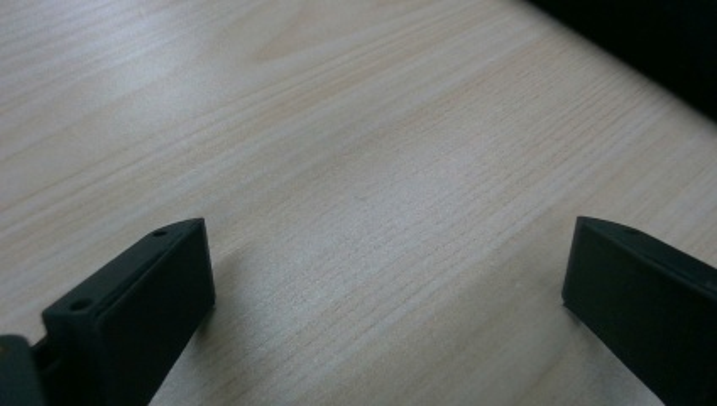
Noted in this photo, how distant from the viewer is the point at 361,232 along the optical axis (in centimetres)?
11.1

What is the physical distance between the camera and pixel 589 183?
0.12 m

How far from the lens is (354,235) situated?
0.11 meters

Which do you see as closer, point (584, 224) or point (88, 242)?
point (584, 224)

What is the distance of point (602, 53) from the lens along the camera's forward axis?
149 millimetres

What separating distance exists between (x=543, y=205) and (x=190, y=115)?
124 mm

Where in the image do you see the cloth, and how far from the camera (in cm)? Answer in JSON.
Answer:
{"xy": [641, 43], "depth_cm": 14.6}

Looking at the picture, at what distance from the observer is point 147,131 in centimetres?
12.8

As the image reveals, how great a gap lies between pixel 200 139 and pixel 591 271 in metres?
0.12

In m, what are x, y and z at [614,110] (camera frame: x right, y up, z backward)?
(0.095, 0.034, -0.135)

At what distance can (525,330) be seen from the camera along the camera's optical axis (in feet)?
0.32

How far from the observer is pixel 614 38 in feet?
0.49

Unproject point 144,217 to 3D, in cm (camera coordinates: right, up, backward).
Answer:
(-6.6, -0.4, -11.3)

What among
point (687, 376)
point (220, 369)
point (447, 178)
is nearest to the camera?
point (687, 376)

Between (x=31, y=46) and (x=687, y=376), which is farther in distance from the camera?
(x=31, y=46)

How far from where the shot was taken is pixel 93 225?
111 mm

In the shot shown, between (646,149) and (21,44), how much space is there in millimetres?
241

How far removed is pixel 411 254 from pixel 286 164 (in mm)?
50
